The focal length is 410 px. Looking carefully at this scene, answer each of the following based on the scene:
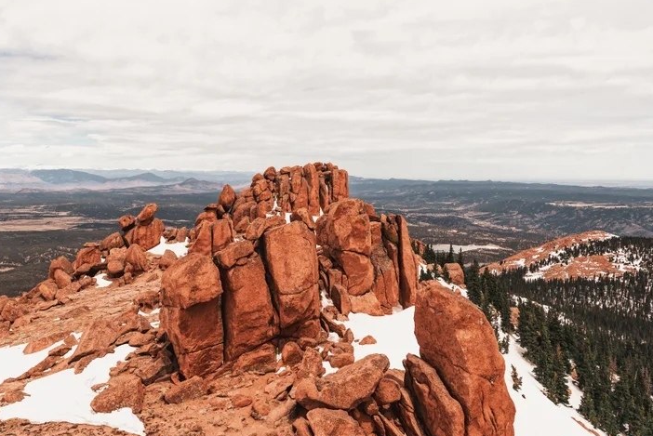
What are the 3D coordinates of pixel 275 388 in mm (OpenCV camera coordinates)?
(-3820, 12646, 30815)

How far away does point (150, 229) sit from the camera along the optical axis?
7166cm

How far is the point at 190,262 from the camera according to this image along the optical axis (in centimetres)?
3346

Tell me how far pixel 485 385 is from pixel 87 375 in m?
29.5

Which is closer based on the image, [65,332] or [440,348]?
[440,348]

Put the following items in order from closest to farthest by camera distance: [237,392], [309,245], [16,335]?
[237,392] < [309,245] < [16,335]

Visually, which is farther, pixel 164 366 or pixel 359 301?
pixel 359 301

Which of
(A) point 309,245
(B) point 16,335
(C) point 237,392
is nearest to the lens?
(C) point 237,392

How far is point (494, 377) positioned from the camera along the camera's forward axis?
88.6ft

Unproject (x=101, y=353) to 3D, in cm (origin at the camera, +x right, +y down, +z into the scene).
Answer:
(-1979, 1202, 3559)

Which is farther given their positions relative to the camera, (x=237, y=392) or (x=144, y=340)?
(x=144, y=340)

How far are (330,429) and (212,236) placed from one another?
3531 centimetres

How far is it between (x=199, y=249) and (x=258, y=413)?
2961 cm

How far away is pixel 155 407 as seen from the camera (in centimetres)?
2918

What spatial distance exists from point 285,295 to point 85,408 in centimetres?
1632

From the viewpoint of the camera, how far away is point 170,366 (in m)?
33.7

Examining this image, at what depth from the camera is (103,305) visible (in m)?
50.3

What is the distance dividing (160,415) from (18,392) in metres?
11.4

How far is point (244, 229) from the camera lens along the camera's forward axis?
6870 centimetres

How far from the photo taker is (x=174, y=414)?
2845 cm

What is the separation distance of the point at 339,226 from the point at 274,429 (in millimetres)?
24790

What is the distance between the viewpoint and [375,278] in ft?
163

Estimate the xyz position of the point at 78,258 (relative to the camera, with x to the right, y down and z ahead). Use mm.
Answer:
(-39537, 6708, 63540)
